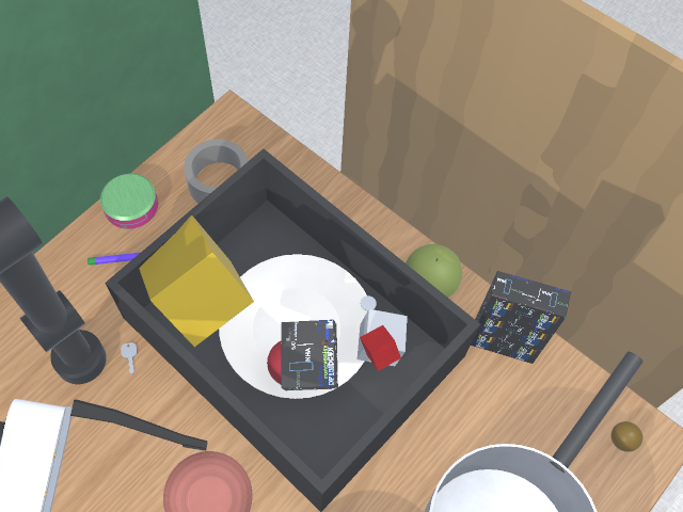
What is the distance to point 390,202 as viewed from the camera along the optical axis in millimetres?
2013

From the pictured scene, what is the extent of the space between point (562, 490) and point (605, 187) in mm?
600

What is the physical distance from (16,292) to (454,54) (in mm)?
923

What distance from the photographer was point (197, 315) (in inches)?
41.73

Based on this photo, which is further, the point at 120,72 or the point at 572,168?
the point at 572,168

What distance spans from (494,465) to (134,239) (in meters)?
0.621

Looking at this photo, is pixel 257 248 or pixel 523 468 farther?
pixel 257 248

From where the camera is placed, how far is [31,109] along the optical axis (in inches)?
44.14

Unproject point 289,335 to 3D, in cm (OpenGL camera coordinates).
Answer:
(-6.8, -10.4, -106.6)

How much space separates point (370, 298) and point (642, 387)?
89.9 centimetres

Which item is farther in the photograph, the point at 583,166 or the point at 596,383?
the point at 583,166

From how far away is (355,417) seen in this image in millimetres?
1128

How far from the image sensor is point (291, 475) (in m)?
1.035

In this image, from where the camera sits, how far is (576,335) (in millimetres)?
1845

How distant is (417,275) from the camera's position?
1.101 m

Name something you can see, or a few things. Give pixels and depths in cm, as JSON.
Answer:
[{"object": "key", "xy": [129, 354], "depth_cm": 115.7}, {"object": "plate", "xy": [290, 301], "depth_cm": 120.0}, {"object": "ball", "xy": [626, 436], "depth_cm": 109.5}, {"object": "can", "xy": [129, 201], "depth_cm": 123.7}]

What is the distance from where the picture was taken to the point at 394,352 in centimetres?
106.3

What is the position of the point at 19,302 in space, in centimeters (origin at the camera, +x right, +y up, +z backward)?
(-34.6, -5.0, -86.2)
